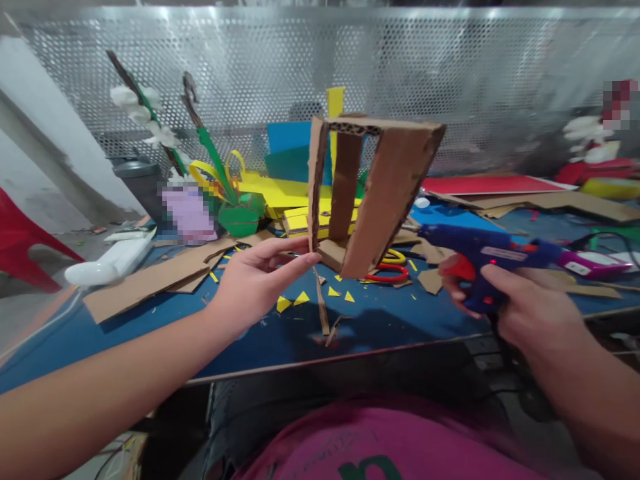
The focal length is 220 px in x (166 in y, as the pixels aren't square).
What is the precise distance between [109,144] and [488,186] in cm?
88.4

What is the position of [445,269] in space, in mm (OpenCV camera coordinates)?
(117, 37, 219)

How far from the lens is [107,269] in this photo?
304 mm

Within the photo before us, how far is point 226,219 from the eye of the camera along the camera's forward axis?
1.394 ft

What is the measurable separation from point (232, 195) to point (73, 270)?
0.967 feet

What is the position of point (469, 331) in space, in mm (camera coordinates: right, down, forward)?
(184, 150, 289)

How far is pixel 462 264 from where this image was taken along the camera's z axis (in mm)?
210

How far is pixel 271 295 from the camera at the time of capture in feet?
0.70

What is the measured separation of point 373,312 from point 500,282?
0.529 feet

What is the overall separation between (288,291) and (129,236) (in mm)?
381

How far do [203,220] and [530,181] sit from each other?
2.718 ft

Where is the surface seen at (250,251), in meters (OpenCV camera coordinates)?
(-0.077, 0.017, 0.237)

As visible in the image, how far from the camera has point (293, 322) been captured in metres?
0.28

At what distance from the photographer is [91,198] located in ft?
4.16

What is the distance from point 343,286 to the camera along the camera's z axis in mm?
343

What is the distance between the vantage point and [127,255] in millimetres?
361

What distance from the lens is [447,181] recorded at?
638mm

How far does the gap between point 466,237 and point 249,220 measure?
14.21 inches
